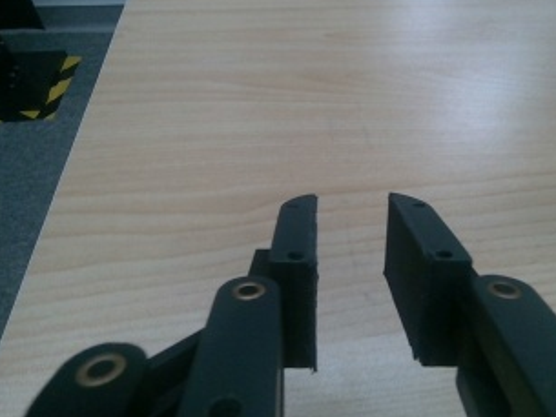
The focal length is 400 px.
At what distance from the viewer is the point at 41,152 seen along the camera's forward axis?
46.29 inches

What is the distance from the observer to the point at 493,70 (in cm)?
27.7

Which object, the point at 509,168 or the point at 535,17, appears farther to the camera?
the point at 535,17

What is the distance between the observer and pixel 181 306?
0.574 ft

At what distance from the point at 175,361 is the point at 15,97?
150.7 cm

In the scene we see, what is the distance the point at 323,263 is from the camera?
0.607ft

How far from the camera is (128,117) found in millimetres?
251

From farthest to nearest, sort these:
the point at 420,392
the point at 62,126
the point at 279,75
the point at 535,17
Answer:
1. the point at 62,126
2. the point at 535,17
3. the point at 279,75
4. the point at 420,392

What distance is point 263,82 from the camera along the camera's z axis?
0.272 m

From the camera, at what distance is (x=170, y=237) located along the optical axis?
196 millimetres

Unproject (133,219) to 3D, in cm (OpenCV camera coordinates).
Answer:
(-7.1, 0.5, 20.3)

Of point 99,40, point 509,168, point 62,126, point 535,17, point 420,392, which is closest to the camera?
point 420,392

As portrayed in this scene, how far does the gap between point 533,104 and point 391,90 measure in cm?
9.7

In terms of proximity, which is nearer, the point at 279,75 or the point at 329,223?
the point at 329,223

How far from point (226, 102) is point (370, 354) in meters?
0.176

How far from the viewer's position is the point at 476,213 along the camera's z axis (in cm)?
20.0

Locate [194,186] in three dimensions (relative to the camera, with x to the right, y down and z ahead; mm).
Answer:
(-44, -12, 215)

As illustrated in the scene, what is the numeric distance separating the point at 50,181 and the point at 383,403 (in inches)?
45.94

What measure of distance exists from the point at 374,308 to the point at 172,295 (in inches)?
3.50

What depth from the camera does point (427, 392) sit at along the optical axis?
150 mm

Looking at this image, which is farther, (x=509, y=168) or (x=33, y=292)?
(x=509, y=168)

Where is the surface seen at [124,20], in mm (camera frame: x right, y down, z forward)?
(-122, -151, 327)

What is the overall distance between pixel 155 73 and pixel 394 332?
0.753 ft
